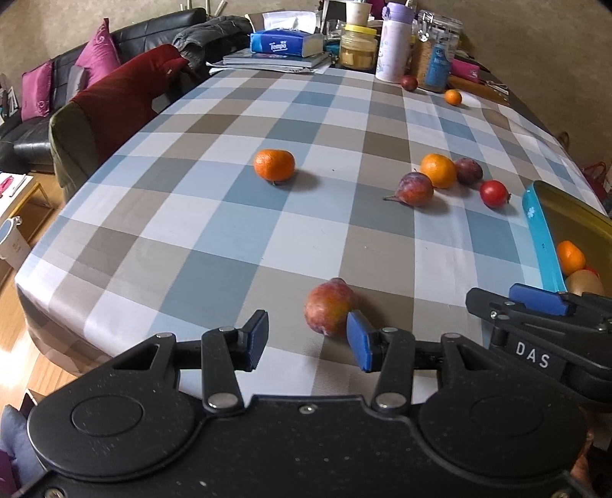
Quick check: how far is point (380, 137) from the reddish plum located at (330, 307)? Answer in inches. 11.4 in
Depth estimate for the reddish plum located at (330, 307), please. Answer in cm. 17.9 cm
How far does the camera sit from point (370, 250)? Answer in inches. 9.7 in
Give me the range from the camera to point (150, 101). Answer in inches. 19.1 in
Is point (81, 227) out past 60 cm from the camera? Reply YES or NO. NO
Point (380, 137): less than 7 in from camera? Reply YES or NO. NO
